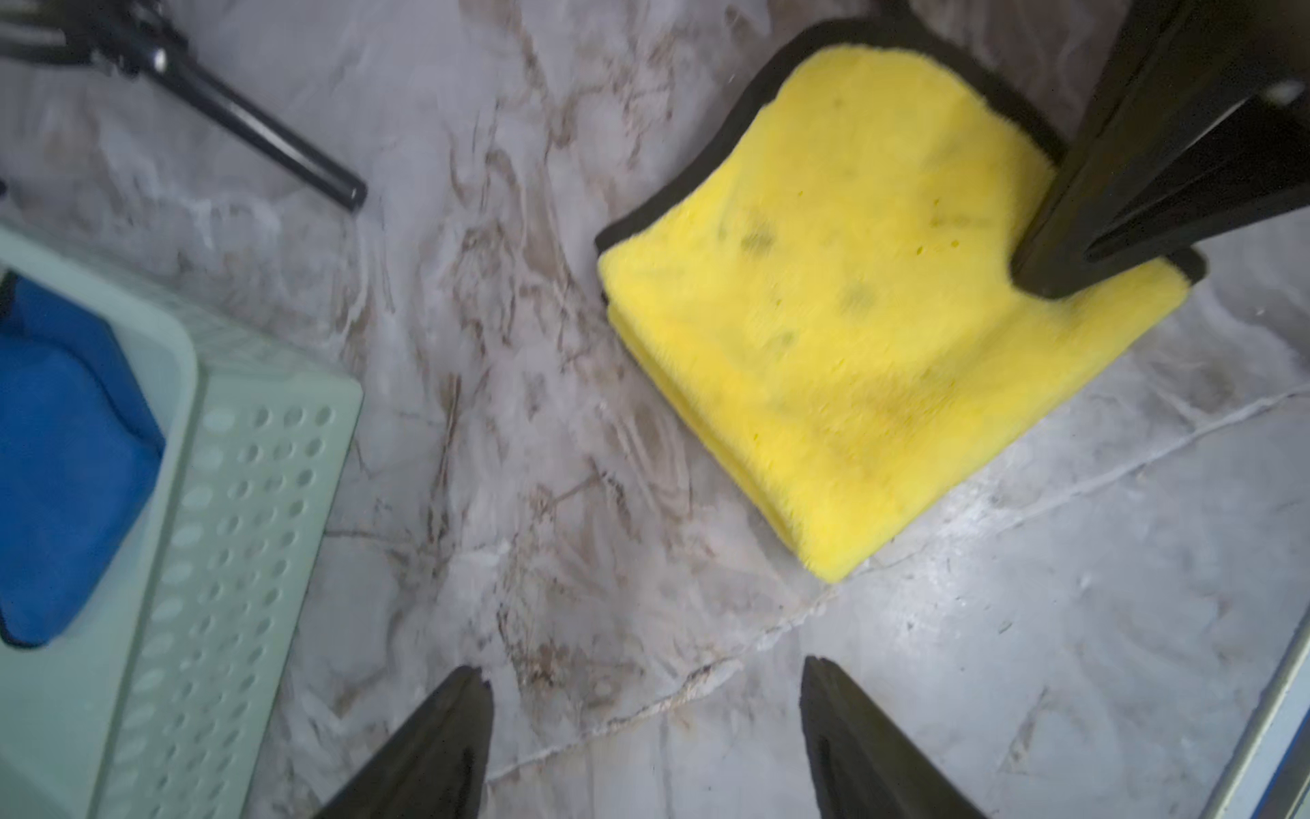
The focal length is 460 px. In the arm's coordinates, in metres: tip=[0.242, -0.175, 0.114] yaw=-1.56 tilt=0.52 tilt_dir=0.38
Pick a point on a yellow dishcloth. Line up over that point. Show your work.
Yellow dishcloth: pixel (830, 325)
Spot straight below the gripper: (698, 550)
Gap right in the picture ≈ 0.050 m
Gap up in the picture ≈ 0.083 m
Picture right, in the arm's axes = (cos(yaw), sin(yaw)) = (cos(-1.56), sin(-1.56)) = (0.011, -1.000)
Picture up, in the arm's axes = (-sin(yaw), cos(yaw)) = (1.000, 0.011)
Move = gap right × picture right + gap up × picture up = 0.050 × (0.011, -1.000) + 0.083 × (1.000, 0.011) = (0.084, -0.049) m
Target = tip + move = (0.242, -0.175) + (0.084, -0.049) = (0.326, -0.224) m
Length of the move = √(0.084² + (-0.049)²) = 0.097 m
Lined up to begin with (within 0.02 m)? 0.097 ≥ 0.02, so no
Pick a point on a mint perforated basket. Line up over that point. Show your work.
Mint perforated basket: pixel (134, 709)
Spot straight below the gripper: (698, 550)
Gap right in the picture ≈ -0.205 m
Gap up in the picture ≈ -0.048 m
Picture right, in the arm's axes = (cos(yaw), sin(yaw)) = (cos(-1.56), sin(-1.56)) = (0.011, -1.000)
Picture up, in the arm's axes = (-sin(yaw), cos(yaw)) = (1.000, 0.011)
Move = gap right × picture right + gap up × picture up = -0.205 × (0.011, -1.000) + (-0.048) × (1.000, 0.011) = (-0.050, 0.204) m
Target = tip + move = (0.242, -0.175) + (-0.050, 0.204) = (0.192, 0.029) m
Length of the move = √((-0.050)² + 0.204²) = 0.210 m
Lined up to begin with (within 0.02 m)? 0.210 ≥ 0.02, so no
